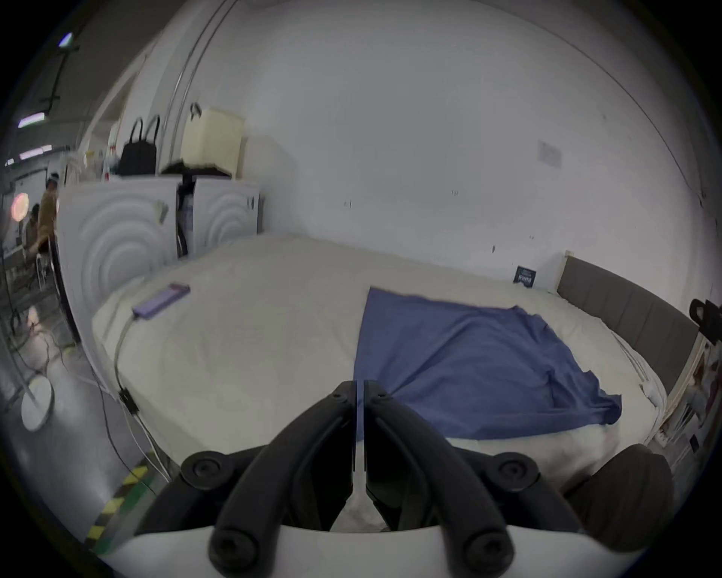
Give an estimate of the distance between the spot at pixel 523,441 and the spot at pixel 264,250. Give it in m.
roughly 0.995 metres
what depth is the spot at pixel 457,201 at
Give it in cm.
roughly 116.4 centimetres
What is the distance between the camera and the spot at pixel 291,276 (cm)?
roughly 63.6 centimetres
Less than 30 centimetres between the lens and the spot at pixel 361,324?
no
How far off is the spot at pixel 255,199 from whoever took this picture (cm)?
roughly 122.0 centimetres
